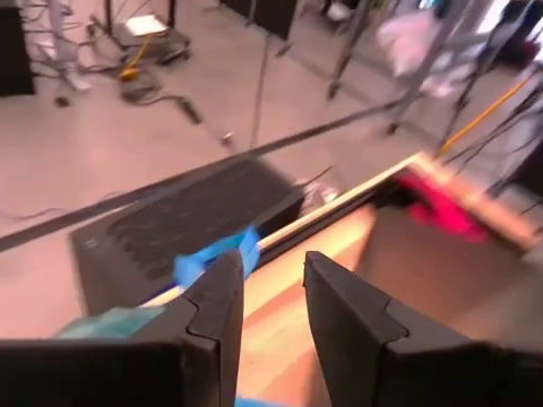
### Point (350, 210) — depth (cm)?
74.2 cm

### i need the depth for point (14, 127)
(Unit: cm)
187.6 cm

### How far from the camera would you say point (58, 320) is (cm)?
120.0 cm

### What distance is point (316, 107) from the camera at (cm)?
285.3 cm

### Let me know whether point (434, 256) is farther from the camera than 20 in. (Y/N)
Y

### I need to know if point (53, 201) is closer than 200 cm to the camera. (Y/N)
Y

